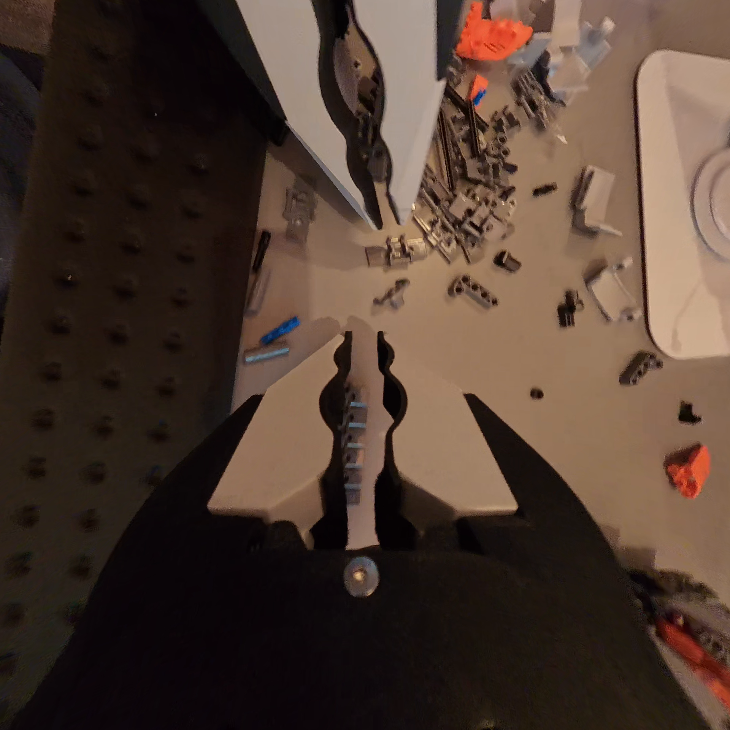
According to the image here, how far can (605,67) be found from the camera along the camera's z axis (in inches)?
8.72

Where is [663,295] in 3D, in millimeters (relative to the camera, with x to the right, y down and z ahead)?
(222, -52, 228)

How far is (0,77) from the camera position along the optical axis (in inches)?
9.72

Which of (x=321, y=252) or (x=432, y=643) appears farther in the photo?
(x=321, y=252)

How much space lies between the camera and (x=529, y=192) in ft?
0.69

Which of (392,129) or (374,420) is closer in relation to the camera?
(392,129)

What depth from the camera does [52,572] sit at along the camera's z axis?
0.14m

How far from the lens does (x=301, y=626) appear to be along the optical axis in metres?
0.04

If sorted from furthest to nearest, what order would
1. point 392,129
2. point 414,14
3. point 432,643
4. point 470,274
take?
point 470,274 → point 392,129 → point 414,14 → point 432,643

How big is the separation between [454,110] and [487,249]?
3.57 inches

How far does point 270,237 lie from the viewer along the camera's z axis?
6.86 inches

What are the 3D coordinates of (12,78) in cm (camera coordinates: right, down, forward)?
(-29.3, -23.8, 25.5)

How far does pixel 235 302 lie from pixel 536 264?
0.644 feet

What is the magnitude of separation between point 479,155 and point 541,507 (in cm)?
20.8

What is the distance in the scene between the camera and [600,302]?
0.713ft

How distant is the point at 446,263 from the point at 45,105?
21.3cm

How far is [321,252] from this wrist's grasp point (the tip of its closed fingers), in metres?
0.07

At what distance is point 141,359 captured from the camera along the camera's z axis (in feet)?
0.48

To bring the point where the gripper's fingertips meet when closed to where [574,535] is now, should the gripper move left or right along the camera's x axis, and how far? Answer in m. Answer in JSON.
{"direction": "right", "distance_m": 0.040}

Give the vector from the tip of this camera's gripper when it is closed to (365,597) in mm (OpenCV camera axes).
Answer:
(0, 51, -105)

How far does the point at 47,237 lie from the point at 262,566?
0.18 meters

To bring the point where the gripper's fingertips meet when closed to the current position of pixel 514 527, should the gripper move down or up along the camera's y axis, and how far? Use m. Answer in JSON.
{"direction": "down", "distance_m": 0.047}

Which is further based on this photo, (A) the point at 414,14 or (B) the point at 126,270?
(B) the point at 126,270

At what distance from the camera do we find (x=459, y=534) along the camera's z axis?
0.203ft

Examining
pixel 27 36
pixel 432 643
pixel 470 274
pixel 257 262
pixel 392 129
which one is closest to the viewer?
pixel 432 643

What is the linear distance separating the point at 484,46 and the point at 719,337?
272 mm

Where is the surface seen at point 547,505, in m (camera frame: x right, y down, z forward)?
(0.038, 0.029, 0.064)
